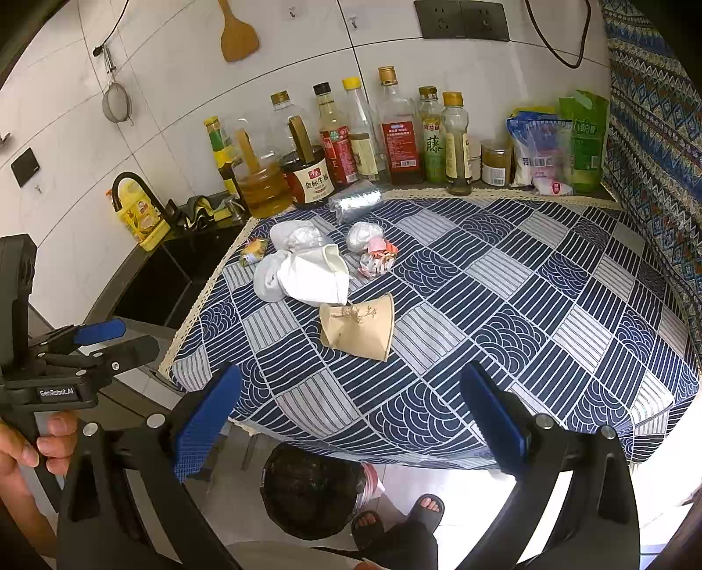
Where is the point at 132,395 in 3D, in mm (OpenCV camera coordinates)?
(-744, 360, 659)

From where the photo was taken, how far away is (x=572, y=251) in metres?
0.310

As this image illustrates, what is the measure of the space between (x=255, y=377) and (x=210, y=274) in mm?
590

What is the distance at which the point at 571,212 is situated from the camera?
0.361 metres

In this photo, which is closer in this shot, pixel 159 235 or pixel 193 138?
pixel 193 138

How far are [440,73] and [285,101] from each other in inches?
11.89

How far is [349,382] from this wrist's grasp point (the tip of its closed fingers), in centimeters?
16.7

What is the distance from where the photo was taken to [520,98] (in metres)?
0.344

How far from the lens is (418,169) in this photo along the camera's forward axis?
495 mm

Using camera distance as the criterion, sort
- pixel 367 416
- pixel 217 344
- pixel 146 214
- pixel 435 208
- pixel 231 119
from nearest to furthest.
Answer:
pixel 367 416 < pixel 217 344 < pixel 435 208 < pixel 231 119 < pixel 146 214

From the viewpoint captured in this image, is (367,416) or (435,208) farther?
(435,208)

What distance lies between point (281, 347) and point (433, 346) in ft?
0.621

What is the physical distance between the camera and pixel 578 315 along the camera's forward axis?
249mm

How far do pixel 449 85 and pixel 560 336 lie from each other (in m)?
0.473

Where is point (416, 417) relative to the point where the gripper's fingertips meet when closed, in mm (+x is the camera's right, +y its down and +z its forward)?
(67, 88, 111)

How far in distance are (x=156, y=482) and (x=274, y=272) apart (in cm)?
32.8

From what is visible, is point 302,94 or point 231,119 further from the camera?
point 231,119

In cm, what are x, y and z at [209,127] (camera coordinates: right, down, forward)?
(-32.4, -38.5, 48.7)

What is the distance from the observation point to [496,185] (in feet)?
1.505

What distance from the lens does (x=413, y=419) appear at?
23.9cm

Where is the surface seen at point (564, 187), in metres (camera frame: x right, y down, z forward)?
(0.434, -0.207, 0.380)

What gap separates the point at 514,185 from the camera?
0.444 metres

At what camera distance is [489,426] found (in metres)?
0.080

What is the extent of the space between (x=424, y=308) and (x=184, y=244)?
0.716 metres

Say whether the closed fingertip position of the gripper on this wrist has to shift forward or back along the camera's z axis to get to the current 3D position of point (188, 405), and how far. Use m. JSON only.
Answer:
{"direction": "back", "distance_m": 0.053}

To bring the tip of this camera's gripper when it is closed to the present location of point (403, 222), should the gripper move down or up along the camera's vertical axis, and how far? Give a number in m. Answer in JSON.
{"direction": "up", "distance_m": 0.151}

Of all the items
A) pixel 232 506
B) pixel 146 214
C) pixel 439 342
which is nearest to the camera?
pixel 439 342
